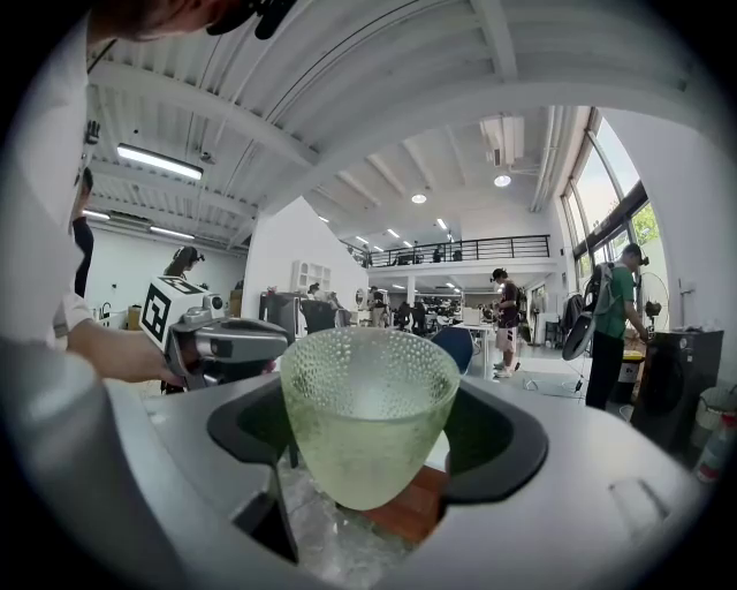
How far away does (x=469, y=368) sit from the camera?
8.795 feet

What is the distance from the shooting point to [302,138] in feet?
4.709

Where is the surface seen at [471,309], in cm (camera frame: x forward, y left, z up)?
(264.9, -165.5, -29.8)

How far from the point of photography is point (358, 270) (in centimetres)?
595.7

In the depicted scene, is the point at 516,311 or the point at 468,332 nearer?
the point at 468,332

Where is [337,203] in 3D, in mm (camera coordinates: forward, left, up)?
(7863, 1657, 4303)

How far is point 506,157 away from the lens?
3.333 m

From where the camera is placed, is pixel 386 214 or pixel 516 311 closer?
pixel 516 311

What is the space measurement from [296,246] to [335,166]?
2.702 metres

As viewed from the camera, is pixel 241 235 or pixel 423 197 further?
pixel 423 197

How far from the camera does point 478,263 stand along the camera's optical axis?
18.438ft

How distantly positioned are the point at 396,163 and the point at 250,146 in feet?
17.649

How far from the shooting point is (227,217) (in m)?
2.985

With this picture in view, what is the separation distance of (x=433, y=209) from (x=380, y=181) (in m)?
2.651

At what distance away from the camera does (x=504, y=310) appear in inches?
91.98

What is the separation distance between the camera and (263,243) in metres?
2.586

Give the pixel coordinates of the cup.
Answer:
[370, 409]

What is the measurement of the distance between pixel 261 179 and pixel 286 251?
5.856ft
